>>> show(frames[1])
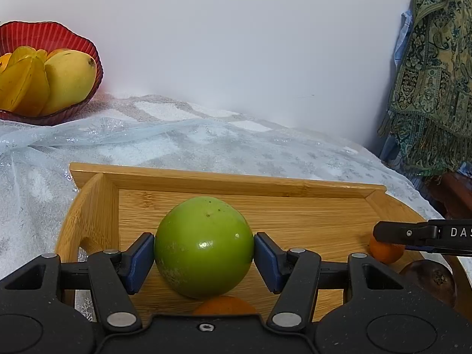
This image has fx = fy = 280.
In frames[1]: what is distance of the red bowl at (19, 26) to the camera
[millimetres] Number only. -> 337
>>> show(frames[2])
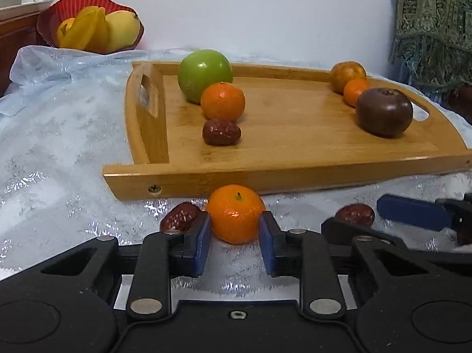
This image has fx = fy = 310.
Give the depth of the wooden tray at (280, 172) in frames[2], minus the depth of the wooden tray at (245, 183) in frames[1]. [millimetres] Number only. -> -58
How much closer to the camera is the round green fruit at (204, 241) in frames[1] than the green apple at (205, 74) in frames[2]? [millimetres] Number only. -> 169
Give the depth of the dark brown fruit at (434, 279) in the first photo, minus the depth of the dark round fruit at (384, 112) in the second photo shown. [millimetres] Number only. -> -133
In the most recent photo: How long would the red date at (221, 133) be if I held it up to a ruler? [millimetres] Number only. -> 31
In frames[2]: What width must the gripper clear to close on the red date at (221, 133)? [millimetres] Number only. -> 21
